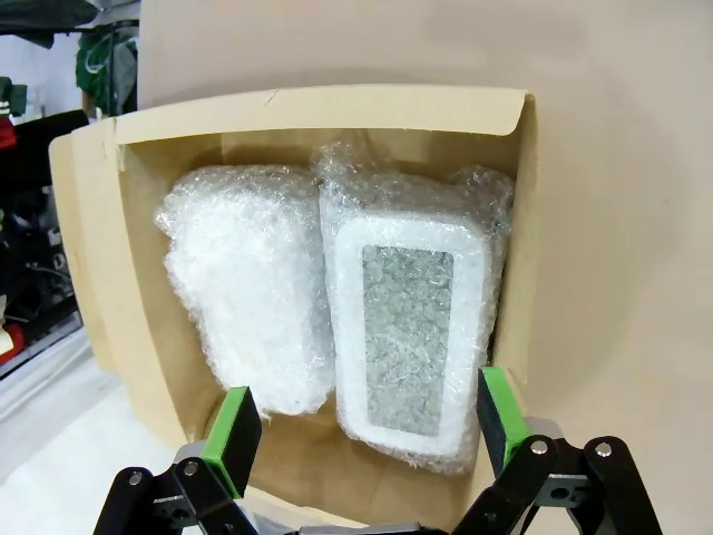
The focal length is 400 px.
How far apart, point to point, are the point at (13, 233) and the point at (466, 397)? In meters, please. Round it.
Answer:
2.56 m
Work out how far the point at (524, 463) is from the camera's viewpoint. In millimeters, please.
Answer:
87 mm
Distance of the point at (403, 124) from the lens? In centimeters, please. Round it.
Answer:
11 cm
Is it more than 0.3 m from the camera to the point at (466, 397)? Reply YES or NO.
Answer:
NO
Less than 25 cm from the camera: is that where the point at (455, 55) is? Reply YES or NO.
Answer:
YES
